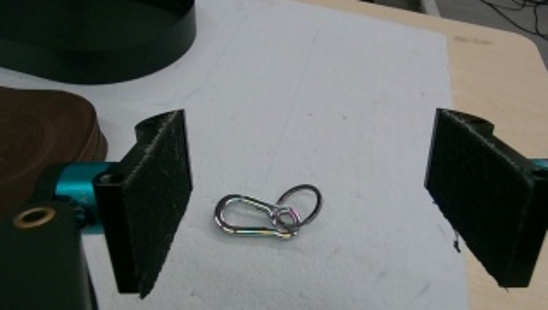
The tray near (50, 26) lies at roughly 0.325 m from the camera.
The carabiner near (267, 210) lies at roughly 0.215 m from the camera.
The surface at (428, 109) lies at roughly 0.293 m from the camera.
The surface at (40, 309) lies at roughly 0.052 m from the camera.
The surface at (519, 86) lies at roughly 0.326 m from the camera.
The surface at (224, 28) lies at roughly 0.350 m from the camera.
